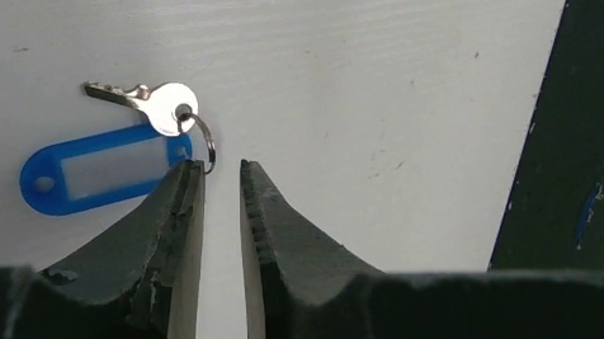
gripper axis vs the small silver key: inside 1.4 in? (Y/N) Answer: Y
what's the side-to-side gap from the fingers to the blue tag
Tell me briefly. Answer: For the blue tag: 1.5 in to the left.
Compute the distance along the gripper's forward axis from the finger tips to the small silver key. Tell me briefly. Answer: Approximately 0.7 in.
